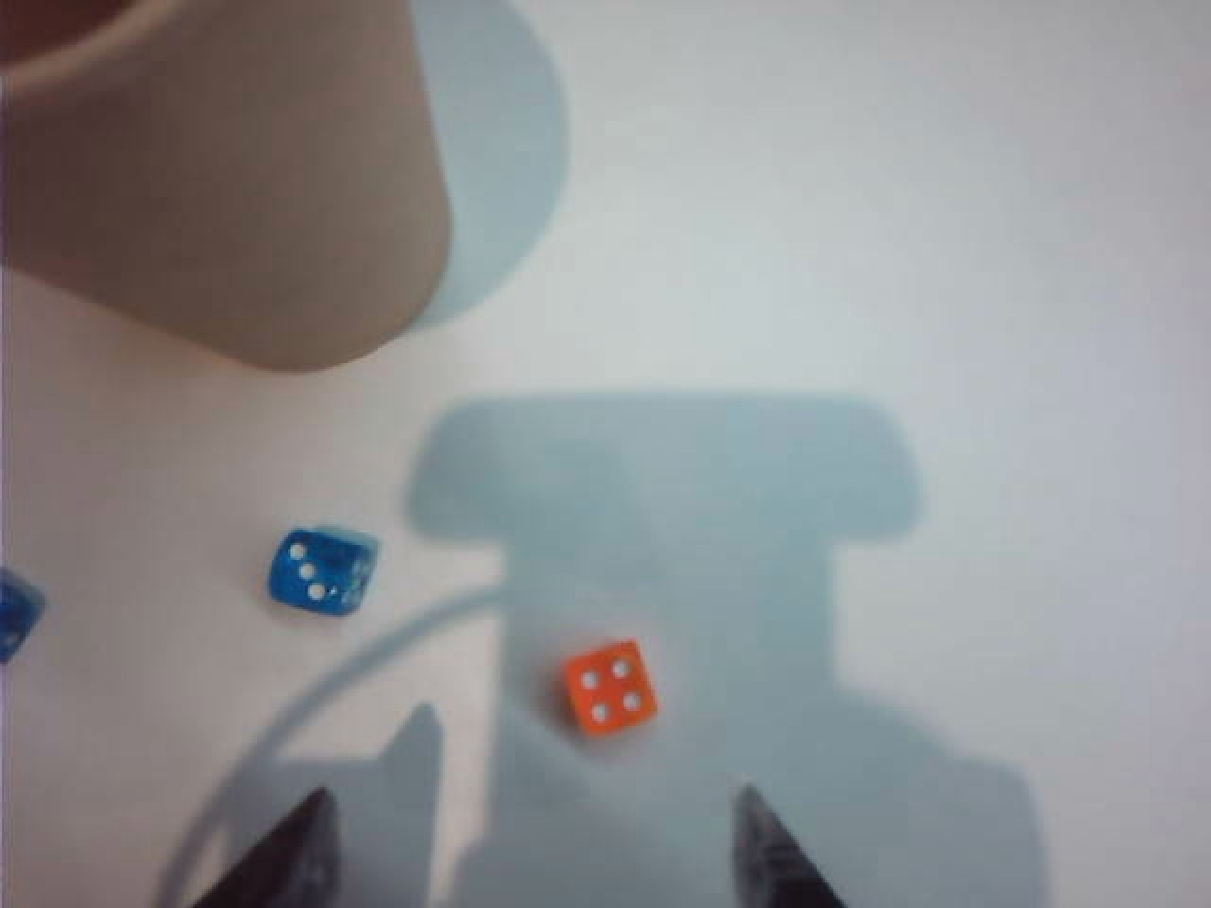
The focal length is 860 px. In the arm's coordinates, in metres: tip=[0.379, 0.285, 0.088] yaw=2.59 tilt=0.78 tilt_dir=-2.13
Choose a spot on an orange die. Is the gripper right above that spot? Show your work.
Orange die: pixel (610, 689)
Going straight down, the gripper lands at: (562, 744)
Offset right in the image ≈ 0.008 m
Offset up in the image ≈ 0.010 m
Image right, in the arm's axes = (cos(yaw), sin(yaw)) = (cos(2.59), sin(2.59)) = (-0.852, 0.524)
Image up, in the arm's axes = (-sin(yaw), cos(yaw)) = (-0.524, -0.852)
Move = offset right × image right + offset up × image up = 0.008 × (-0.852, 0.524) + 0.010 × (-0.524, -0.852) = (-0.012, -0.004) m
Goal = tip + move = (0.379, 0.285) + (-0.012, -0.004) = (0.367, 0.281) m
Length of the move = √((-0.012)² + (-0.004)²) = 0.013 m
Lined up (within 0.02 m)? 0.013 < 0.02, so yes
